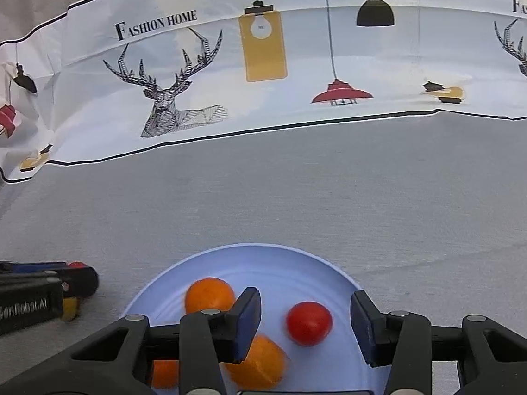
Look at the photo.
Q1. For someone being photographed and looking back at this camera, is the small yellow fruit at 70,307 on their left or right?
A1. Right.

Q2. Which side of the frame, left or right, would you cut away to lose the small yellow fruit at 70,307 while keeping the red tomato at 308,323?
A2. Left.

